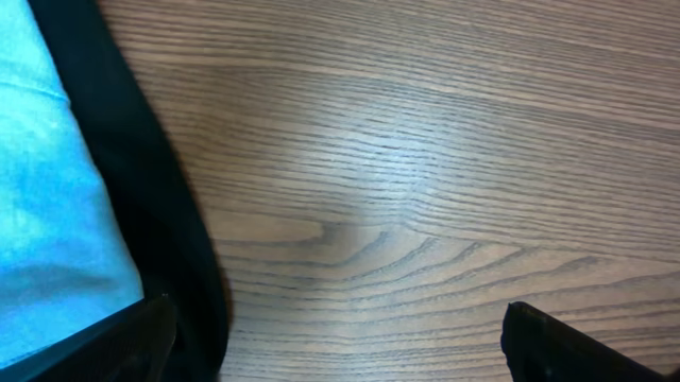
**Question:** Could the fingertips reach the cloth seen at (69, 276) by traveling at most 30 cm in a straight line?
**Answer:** yes

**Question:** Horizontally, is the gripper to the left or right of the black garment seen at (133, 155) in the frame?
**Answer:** right

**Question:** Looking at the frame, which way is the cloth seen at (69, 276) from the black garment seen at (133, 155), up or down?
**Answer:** down

